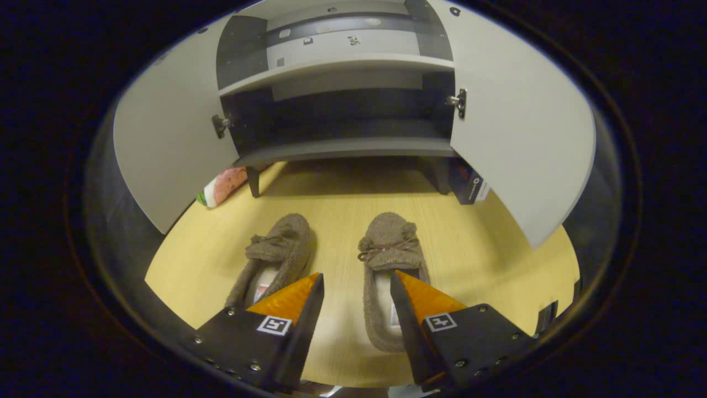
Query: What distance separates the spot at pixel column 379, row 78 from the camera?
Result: Approximately 17.2 in.
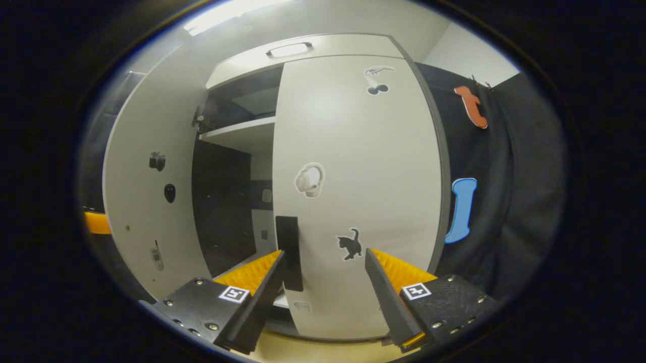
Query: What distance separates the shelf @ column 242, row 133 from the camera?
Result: Approximately 12.9 in.
